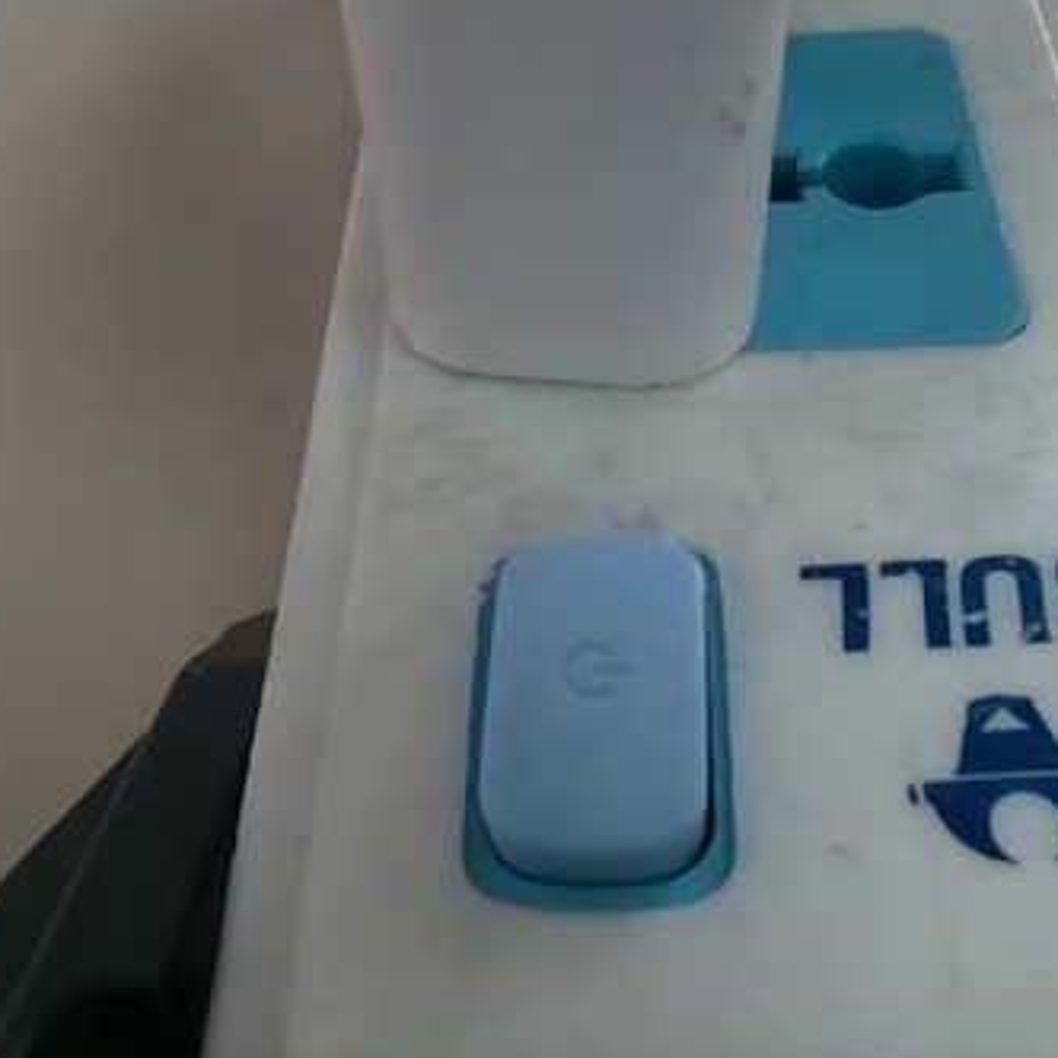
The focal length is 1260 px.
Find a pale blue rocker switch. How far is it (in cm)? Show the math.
Location: (603, 724)
Edge pixels: (599, 536), (599, 909)
Span in pixels = 909 - 536 = 373 px
Real span ≈ 2.0 cm
Depth = focal length × real span / span in pixels = 1260 × 2.0 / 373 = 6.8 cm
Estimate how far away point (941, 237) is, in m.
0.085
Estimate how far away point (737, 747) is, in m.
0.066
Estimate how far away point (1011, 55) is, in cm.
9.8
